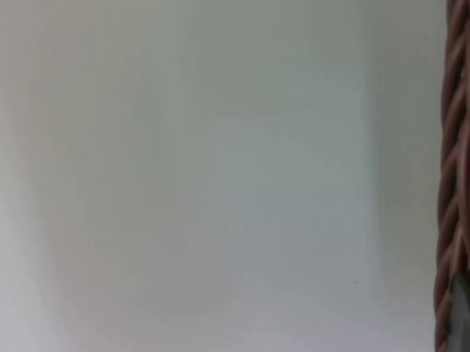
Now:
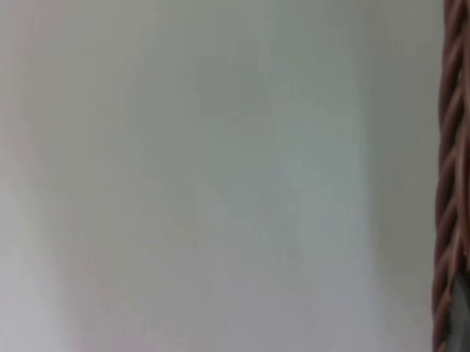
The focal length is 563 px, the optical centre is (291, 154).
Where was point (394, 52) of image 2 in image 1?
[374, 19]
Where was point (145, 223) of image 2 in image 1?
[128, 164]
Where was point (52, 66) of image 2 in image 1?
[46, 7]
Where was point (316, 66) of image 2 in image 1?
[299, 27]
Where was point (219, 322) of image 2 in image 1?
[194, 263]
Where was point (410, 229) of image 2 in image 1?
[380, 190]
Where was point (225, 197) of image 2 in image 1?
[205, 145]
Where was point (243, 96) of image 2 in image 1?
[228, 50]
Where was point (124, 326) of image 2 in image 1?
[104, 260]
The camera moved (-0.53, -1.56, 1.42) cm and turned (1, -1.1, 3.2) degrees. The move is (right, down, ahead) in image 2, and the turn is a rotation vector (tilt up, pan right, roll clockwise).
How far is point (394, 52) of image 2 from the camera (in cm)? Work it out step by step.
Match in image 1: (374, 19)
Lens distortion: small
With the camera's turn undone = (374, 19) rotated by (-1, 1.1, -3.2) degrees = (377, 24)
Parallax in y = 24 - 52 = -28 px
Pixels from centre = 24 - 154 = -130 px
Depth = (focal length · move down - pixels from centre · move ahead) / parallax = (563 · (-1.56) - (-130) · 1.42) / (-28) = (-878.28 - (-184.6)) / (-28) = -693.68 / (-28) = 24.8 cm
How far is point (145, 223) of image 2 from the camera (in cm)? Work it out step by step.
Match in image 1: (128, 164)
Lens distortion: small
With the camera's turn undone = (128, 164) rotated by (-1, 1.1, -3.2) degrees = (141, 182)
Parallax in y = 182 - 223 = -41 px
Pixels from centre = 182 - 154 = 28 px
Depth = (focal length · move down - pixels from centre · move ahead) / parallax = (563 · (-1.56) - 28 · 1.42) / (-41) = (-878.28 - 39.76) / (-41) = -918.04 / (-41) = 22.4 cm
